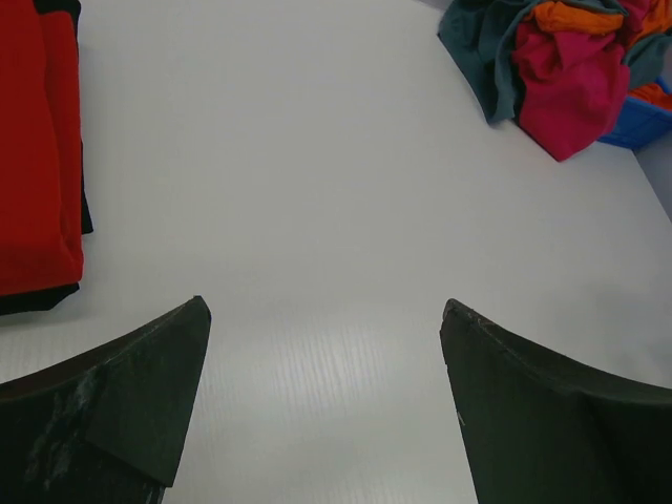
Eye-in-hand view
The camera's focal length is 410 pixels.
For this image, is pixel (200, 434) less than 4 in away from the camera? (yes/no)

no

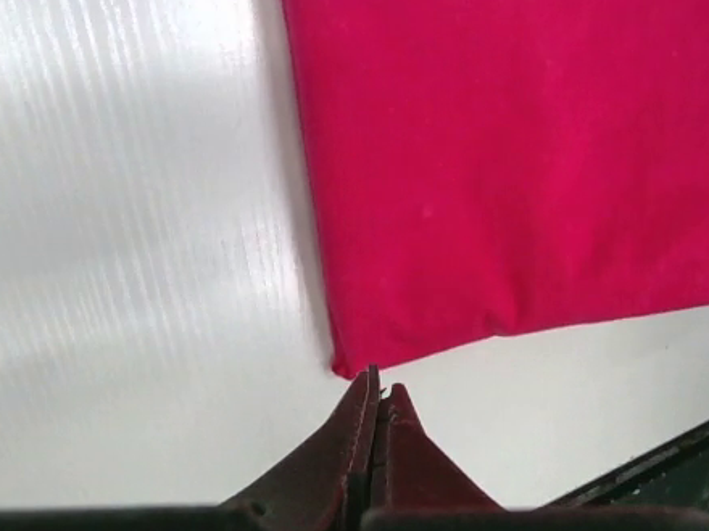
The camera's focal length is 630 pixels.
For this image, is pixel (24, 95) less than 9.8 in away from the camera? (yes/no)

yes

